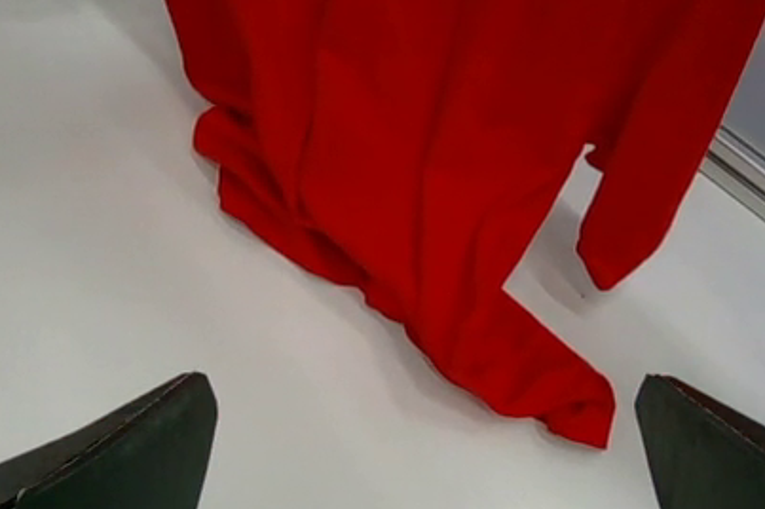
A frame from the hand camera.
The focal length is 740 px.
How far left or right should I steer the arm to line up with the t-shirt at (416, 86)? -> 1.3 centimeters to the left
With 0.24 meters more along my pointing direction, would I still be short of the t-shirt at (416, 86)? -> Yes
